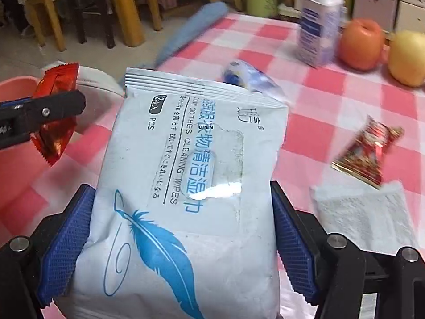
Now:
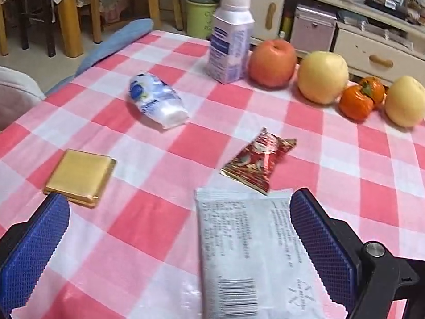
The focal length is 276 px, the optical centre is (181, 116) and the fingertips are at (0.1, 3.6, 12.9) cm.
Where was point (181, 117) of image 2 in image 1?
[286, 108]
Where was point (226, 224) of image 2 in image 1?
[348, 225]
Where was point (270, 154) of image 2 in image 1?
[382, 146]
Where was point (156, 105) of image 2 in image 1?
[258, 96]
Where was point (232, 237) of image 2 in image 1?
[355, 238]
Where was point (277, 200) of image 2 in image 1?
[390, 194]
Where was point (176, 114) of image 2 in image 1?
[280, 105]
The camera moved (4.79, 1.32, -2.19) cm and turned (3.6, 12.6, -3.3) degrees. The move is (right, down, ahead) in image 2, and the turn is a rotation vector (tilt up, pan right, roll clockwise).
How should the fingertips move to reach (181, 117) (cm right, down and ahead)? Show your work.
Match in image 1: (286, 108)
Lens distortion: too large to triangulate
Depth ≈ 32.7 cm
Right of the camera = (x - centre x) × depth / focal length = (181 - 181) × 32.7 / 276 = 0.0 cm
Down from the camera = (y - centre y) × depth / focal length = (117 - 116) × 32.7 / 276 = 0.1 cm
From the fingertips = (right, down, depth) - fingertips = (0.0, 0.1, 32.7) - (0.1, 3.6, 12.9) = (-0.1, -3.5, 19.8) cm
Is that point where the fingertips would close? no
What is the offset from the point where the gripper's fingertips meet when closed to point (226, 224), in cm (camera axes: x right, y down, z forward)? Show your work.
Match in image 1: (348, 225)
Lens distortion: too large to triangulate
Depth ≈ 21.6 cm
Right of the camera ≈ 3.7 cm
Down from the camera ≈ 9.1 cm
From the fingertips = (right, down, depth) - fingertips = (3.7, 9.1, 21.6) - (0.1, 3.6, 12.9) = (3.6, 5.5, 8.7) cm
Is that point where the fingertips would close? no
